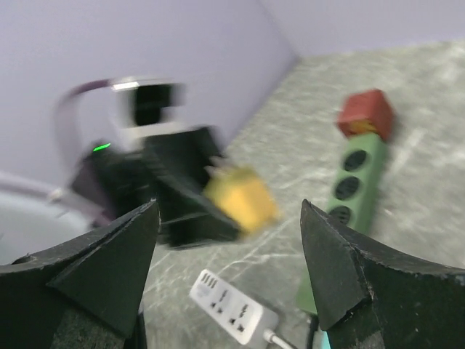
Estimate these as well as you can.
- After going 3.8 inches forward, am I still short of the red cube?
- Yes
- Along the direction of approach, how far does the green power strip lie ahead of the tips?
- 4.2 inches
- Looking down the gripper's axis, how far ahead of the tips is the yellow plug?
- 1.3 inches
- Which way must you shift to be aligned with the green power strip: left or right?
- Right
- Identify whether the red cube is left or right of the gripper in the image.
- Right
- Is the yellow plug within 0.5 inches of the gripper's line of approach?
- No
